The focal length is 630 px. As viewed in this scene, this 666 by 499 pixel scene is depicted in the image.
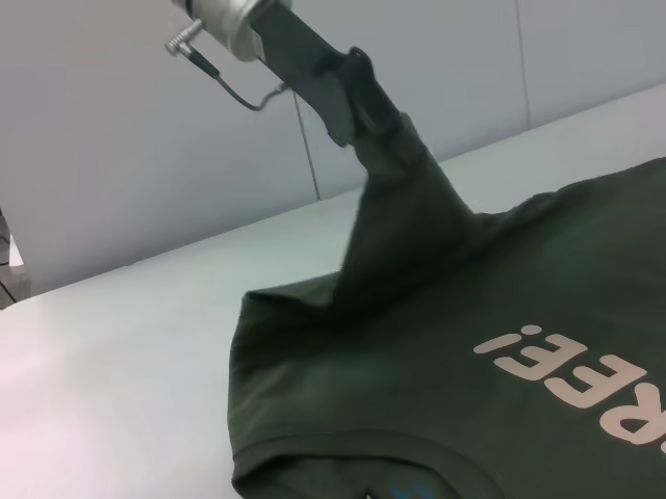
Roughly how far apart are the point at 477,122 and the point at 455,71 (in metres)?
0.089

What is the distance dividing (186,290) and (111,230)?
217mm

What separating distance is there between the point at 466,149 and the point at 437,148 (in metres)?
0.053

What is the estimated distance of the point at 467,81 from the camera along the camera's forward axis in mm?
977

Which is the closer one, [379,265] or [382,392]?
[382,392]

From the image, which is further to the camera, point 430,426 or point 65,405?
point 65,405

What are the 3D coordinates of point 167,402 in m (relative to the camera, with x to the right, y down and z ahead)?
(-0.126, 0.111, 0.463)

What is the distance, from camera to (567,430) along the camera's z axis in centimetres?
33.6

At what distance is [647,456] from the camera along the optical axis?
0.306 m

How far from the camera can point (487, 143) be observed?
1.019 metres

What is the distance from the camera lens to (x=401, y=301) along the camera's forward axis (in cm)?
52.3

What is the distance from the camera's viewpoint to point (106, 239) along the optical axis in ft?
2.721

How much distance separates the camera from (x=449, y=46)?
0.949 metres

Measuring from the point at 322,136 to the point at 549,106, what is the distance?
1.321 feet

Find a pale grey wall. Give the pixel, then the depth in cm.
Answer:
(105, 156), 80.3 cm

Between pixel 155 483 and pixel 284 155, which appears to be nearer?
pixel 155 483

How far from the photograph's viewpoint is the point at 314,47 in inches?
18.31

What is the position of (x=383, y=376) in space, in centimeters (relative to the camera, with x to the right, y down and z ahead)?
(3.0, 8.4, 42.3)
